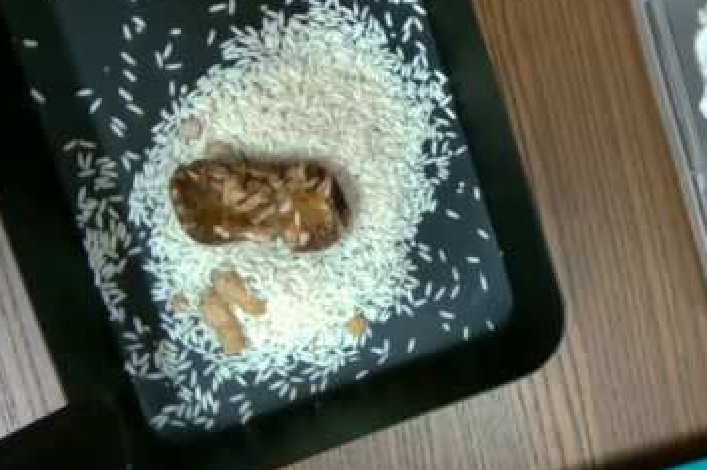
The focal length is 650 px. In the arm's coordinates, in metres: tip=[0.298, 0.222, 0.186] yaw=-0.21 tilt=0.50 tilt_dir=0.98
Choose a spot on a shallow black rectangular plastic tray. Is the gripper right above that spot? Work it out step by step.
Shallow black rectangular plastic tray: pixel (186, 469)
Where the gripper would land: (348, 283)
Gap right in the image: about -0.066 m
Gap up in the image: about -0.075 m
Image right, in the arm's axes = (cos(yaw), sin(yaw)) = (cos(-0.21), sin(-0.21)) = (0.978, -0.208)
Image up, in the arm's axes = (-sin(yaw), cos(yaw)) = (0.208, 0.978)
Move = gap right * image right + gap up * image up = -0.066 * (0.978, -0.208) + (-0.075) * (0.208, 0.978) = (-0.080, -0.060) m
Goal = tip + move = (0.298, 0.222) + (-0.080, -0.060) = (0.218, 0.162) m
Distance to move = sqrt((-0.080)^2 + (-0.060)^2) = 0.100 m
Lined up (within 0.02 m)? 0.100 >= 0.02, so no
